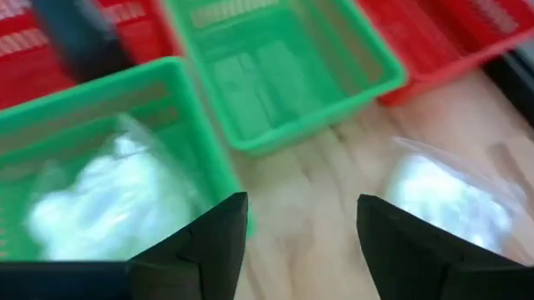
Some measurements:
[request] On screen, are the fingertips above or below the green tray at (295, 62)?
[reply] Below.
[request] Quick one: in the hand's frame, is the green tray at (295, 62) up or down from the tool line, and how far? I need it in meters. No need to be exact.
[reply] up: 0.04
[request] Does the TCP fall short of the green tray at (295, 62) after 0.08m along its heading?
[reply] Yes.
